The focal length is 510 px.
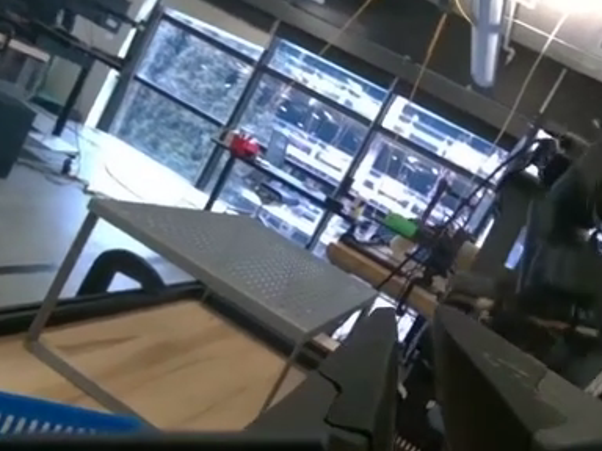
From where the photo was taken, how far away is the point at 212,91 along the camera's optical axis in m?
4.623

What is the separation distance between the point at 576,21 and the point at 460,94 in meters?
1.020

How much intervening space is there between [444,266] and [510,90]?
2596 mm

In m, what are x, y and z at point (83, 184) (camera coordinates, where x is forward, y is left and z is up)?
(4.374, 1.727, 0.332)

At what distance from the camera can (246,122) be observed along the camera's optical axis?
4542 millimetres

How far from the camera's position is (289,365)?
0.418 meters

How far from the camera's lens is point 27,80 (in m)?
4.174

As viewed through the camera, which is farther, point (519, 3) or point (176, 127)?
point (176, 127)

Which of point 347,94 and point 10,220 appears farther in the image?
point 347,94

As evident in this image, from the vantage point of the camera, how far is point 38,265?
8.900ft

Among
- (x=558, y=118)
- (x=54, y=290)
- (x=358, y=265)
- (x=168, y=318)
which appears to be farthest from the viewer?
(x=558, y=118)

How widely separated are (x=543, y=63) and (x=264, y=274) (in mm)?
4116

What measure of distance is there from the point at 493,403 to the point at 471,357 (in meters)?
0.011

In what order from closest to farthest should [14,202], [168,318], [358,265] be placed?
[168,318], [358,265], [14,202]

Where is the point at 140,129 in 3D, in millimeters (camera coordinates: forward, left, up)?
(4818, 1419, 862)

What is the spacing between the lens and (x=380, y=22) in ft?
13.948

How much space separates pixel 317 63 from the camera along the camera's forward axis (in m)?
4.376

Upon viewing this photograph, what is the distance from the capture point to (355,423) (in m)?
0.057

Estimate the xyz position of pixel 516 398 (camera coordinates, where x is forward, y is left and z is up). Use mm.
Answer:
(62, -28, -22)

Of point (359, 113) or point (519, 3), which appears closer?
point (519, 3)

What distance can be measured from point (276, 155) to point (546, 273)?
4.126 metres

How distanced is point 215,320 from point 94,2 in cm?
414.0

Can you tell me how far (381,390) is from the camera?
6.6 cm
